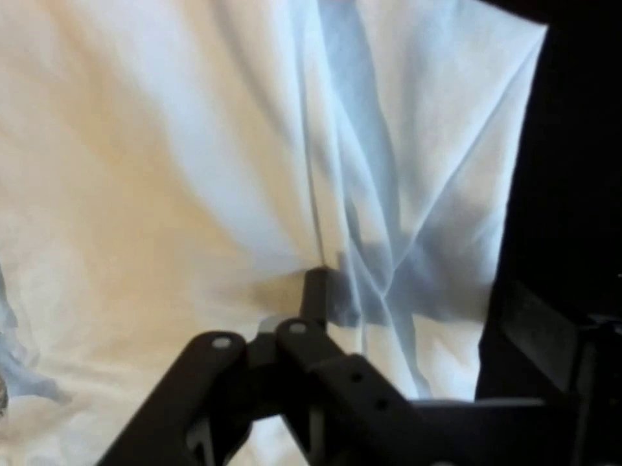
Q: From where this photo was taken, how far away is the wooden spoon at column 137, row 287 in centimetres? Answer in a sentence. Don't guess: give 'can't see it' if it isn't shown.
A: can't see it
Q: Point to the towel. Don't guess: give 'can't see it' if it isn't shown.
A: column 129, row 227
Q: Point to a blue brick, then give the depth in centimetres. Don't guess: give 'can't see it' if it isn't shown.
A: can't see it
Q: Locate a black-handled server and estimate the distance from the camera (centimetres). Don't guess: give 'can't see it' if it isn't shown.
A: can't see it
